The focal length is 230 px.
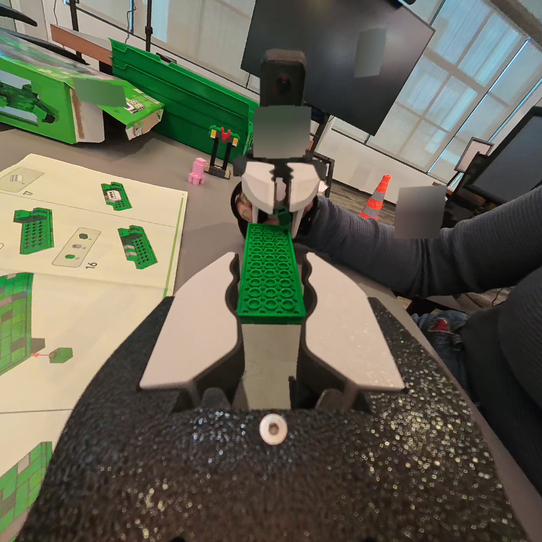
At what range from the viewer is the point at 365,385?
6.2 centimetres

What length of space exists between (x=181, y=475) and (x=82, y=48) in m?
0.935

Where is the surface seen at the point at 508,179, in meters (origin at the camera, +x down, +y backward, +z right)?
(-0.355, -0.881, 0.919)

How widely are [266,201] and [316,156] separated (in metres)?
3.007

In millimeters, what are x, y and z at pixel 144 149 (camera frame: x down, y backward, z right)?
(-225, -422, -234)

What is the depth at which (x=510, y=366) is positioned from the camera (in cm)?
22.2

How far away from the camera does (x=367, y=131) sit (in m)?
2.699

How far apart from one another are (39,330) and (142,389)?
117 millimetres

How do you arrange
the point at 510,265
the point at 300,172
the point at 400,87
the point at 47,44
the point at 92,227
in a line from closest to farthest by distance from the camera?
the point at 300,172, the point at 92,227, the point at 510,265, the point at 47,44, the point at 400,87

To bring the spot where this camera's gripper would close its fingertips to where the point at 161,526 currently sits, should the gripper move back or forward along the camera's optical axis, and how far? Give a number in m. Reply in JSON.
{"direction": "back", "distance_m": 0.107}

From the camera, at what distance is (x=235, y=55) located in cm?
318.9

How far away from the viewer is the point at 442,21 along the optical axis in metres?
3.195

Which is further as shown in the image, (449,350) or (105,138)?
(105,138)

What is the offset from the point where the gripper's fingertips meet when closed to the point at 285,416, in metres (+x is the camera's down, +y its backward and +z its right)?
(0.042, 0.092, 0.003)

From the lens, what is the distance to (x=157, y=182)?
34.4 centimetres

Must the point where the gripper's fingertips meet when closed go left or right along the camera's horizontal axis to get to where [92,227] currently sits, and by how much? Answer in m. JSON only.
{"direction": "left", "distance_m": 0.172}

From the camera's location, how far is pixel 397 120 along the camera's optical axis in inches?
153.00

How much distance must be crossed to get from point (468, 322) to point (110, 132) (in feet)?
2.189

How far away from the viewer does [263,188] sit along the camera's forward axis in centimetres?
16.8

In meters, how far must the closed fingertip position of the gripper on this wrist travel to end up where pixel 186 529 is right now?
0.119

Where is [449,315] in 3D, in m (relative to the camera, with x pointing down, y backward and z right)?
(0.075, -0.381, 0.299)

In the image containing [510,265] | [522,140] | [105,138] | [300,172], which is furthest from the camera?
[522,140]

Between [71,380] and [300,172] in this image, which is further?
[300,172]

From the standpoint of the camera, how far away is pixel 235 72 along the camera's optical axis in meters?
3.294

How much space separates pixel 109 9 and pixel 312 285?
4.668 metres

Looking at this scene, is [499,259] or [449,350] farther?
[449,350]
